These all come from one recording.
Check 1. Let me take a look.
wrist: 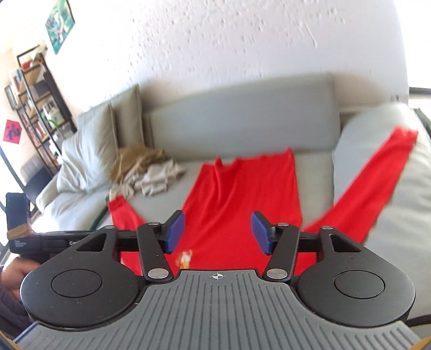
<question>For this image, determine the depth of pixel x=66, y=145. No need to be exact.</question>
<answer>1238 millimetres</answer>
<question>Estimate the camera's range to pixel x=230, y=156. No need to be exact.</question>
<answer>807 millimetres</answer>
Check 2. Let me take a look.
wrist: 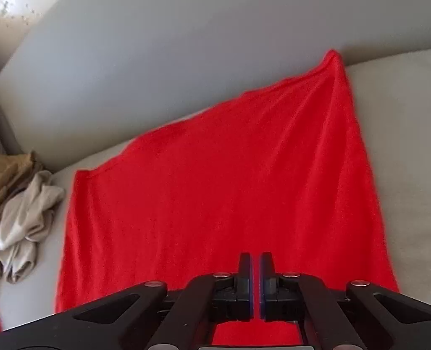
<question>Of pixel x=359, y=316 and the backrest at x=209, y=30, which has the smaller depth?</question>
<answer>Pixel x=359, y=316</answer>
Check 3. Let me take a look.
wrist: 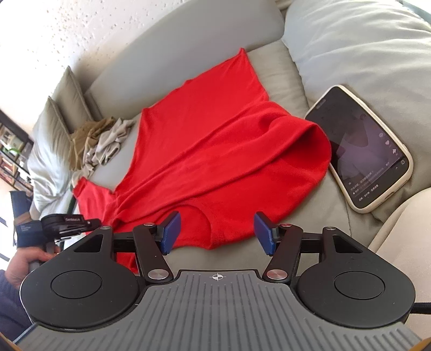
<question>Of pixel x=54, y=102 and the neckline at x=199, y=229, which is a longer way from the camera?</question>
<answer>Pixel x=54, y=102</answer>
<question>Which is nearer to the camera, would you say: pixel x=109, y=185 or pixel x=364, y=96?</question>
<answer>Pixel x=364, y=96</answer>
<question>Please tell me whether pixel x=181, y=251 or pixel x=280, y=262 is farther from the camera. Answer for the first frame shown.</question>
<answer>Pixel x=181, y=251</answer>
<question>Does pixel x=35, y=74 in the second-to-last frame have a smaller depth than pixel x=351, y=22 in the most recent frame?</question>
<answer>No</answer>
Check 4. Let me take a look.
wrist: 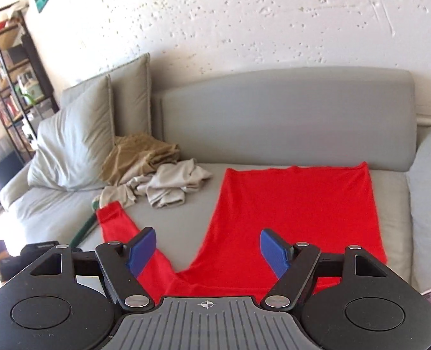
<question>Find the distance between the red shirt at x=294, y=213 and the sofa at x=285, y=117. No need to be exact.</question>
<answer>289 millimetres</answer>
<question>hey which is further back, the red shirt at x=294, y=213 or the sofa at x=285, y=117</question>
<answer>The sofa</answer>
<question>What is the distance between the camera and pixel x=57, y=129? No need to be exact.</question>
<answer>1053 millimetres</answer>
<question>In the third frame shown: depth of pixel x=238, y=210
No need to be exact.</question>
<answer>222 millimetres</answer>
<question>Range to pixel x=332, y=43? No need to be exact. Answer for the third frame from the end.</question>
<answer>282 millimetres</answer>
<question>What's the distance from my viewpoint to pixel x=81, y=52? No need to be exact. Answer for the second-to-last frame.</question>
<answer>688 millimetres</answer>
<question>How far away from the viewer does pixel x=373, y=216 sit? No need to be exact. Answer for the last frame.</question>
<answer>409 millimetres</answer>
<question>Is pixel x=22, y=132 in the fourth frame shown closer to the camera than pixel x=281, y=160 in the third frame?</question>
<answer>No</answer>
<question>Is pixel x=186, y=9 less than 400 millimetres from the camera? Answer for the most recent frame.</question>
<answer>No</answer>
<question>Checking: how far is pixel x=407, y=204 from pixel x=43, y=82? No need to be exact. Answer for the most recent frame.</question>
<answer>2206 millimetres</answer>
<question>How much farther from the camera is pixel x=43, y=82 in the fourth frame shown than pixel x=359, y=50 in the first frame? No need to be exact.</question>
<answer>921 millimetres</answer>
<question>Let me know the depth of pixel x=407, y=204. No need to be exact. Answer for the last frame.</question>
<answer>410 millimetres</answer>
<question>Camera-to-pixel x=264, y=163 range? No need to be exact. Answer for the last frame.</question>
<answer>716 millimetres</answer>
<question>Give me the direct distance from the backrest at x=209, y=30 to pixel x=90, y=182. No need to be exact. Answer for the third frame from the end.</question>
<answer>257 millimetres</answer>
